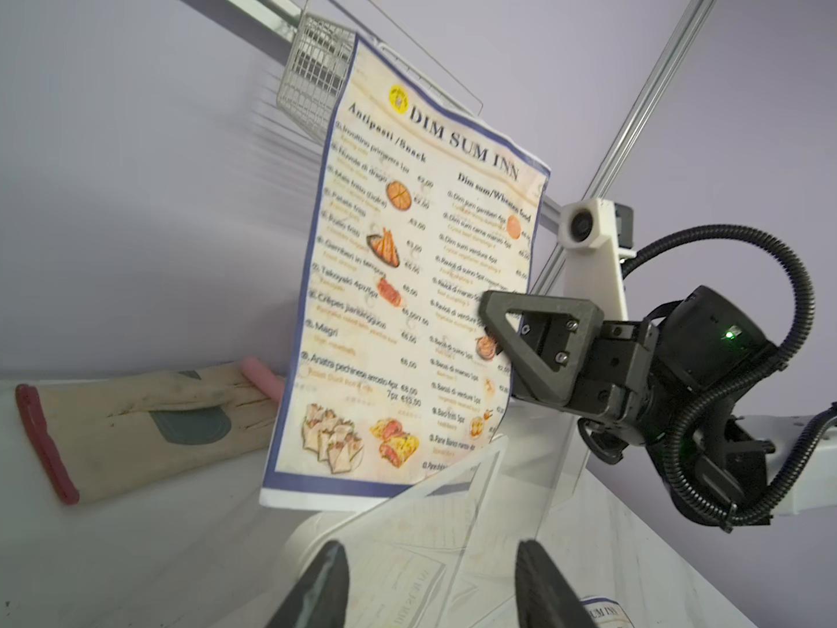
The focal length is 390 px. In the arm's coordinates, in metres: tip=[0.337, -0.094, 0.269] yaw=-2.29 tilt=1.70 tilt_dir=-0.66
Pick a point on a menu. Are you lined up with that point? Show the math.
Menu: pixel (394, 400)
Going straight down, the gripper lands: below the picture
Offset right in the picture: about -0.016 m
Offset up in the picture: about 0.095 m
Picture right, in the arm's axes = (cos(yaw), sin(yaw)) = (cos(-2.29), sin(-2.29)) = (-0.659, -0.752)
Picture up, in the arm's axes = (-sin(yaw), cos(yaw)) = (0.752, -0.659)
Move = offset right * picture right + offset up * picture up = -0.016 * (-0.659, -0.752) + 0.095 * (0.752, -0.659) = (0.082, -0.051) m
Goal = tip + move = (0.337, -0.094) + (0.082, -0.051) = (0.419, -0.145) m
Length of the move = sqrt(0.082^2 + (-0.051)^2) = 0.097 m
Lined up (within 0.02 m)? 0.097 >= 0.02, so no
